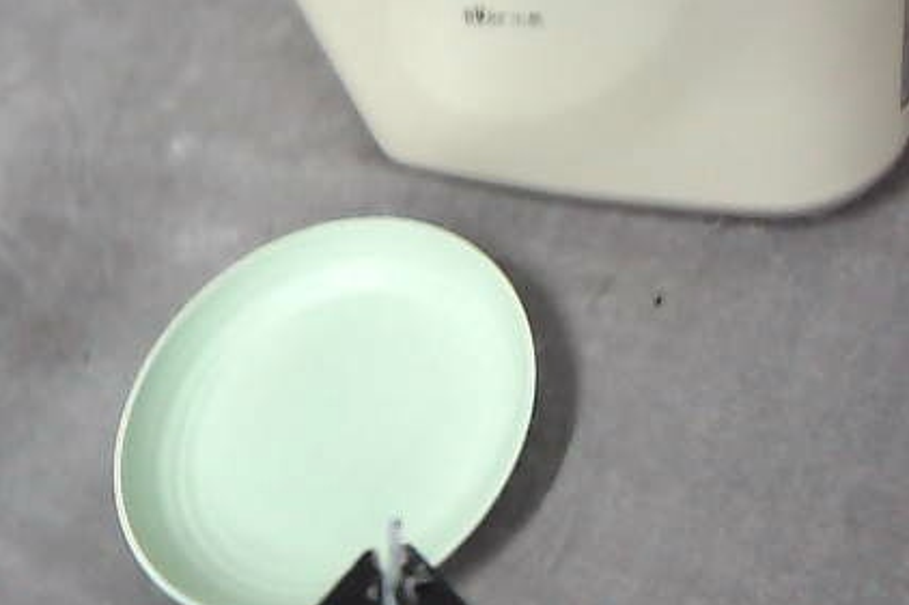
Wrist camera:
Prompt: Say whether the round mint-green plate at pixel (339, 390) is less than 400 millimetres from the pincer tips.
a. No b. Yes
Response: b

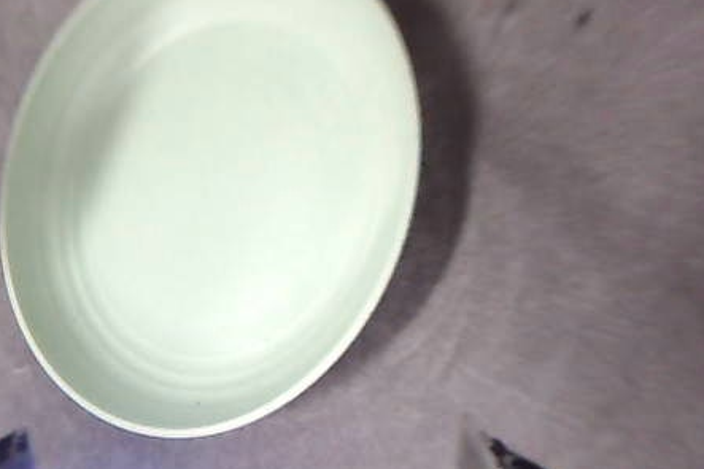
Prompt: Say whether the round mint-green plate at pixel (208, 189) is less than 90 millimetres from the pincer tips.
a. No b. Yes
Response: a

